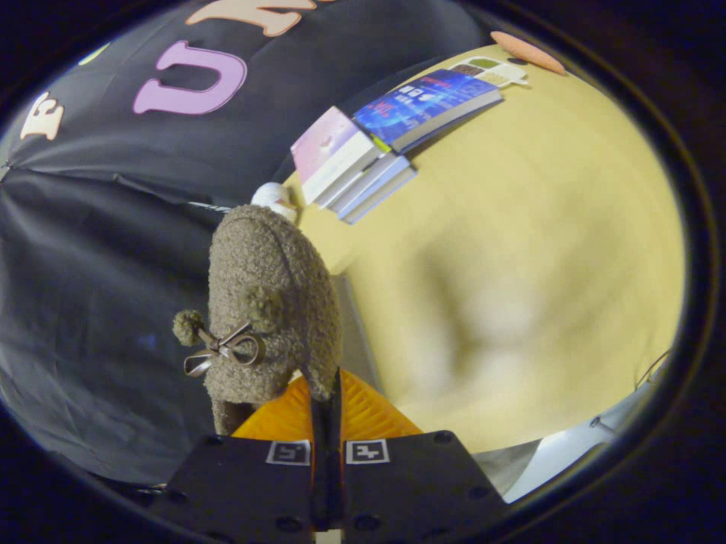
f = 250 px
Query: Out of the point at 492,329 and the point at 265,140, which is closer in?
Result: The point at 492,329, by the look of it.
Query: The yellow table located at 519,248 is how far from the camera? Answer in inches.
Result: About 10.6 inches from the camera.
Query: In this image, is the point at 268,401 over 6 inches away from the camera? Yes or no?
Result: no
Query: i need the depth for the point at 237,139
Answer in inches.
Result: About 24.1 inches.
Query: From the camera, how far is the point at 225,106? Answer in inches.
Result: Roughly 19.0 inches.
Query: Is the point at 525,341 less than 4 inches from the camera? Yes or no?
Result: no
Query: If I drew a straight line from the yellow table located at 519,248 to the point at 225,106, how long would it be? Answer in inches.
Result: Roughly 32.2 inches in a straight line.
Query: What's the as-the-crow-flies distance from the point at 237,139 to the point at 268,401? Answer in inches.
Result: Approximately 33.1 inches.
